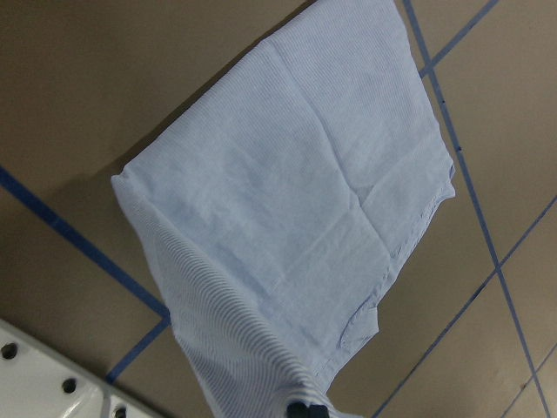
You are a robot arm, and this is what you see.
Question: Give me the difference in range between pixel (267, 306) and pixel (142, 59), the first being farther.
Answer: 10.1 cm

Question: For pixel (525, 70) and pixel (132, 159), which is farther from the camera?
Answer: Pixel (525, 70)

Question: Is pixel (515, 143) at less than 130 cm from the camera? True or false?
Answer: True

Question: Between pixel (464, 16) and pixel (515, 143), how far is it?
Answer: 21.6 cm

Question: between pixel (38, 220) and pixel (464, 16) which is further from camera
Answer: Pixel (464, 16)

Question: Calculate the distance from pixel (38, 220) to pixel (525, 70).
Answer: 60.1 cm

